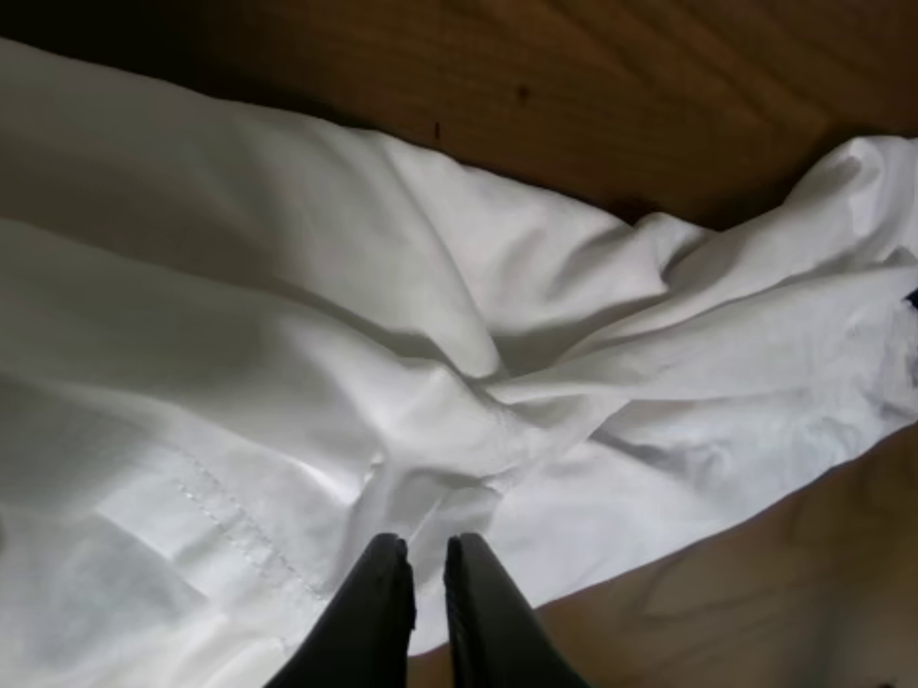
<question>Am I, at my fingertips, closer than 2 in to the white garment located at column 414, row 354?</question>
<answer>No.</answer>
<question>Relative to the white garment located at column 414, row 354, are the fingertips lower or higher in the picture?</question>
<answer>Lower.</answer>
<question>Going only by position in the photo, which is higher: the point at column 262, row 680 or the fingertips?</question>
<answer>The fingertips.</answer>
